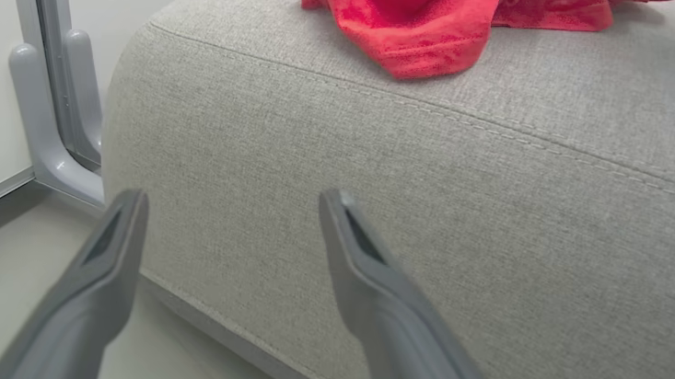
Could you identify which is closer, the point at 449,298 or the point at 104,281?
the point at 104,281

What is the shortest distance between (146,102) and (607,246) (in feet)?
0.930

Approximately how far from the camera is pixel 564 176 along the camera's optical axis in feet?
0.756

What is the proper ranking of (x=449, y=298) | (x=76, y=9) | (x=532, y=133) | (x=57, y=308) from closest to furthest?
(x=57, y=308) < (x=532, y=133) < (x=449, y=298) < (x=76, y=9)

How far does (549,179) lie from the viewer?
0.231 meters

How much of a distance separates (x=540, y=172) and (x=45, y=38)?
0.562 m

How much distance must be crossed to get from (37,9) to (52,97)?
0.119 metres

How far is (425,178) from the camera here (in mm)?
246

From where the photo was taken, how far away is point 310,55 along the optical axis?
27.4cm

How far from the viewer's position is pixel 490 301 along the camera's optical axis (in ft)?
0.823

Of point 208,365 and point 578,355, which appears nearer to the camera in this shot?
point 578,355

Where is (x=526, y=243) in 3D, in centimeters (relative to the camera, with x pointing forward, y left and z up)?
(23.5, -8.8, -2.5)

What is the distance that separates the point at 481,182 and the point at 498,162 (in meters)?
0.013

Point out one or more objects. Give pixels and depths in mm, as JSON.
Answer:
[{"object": "grey metal post", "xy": [46, 38], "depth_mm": 501}, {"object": "plain red garment", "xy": [424, 28], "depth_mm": 255}]

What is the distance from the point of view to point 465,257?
248 mm

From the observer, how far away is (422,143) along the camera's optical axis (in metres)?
0.246

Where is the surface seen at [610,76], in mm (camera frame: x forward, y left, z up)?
(260, -140, 59)

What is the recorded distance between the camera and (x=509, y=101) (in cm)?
24.6
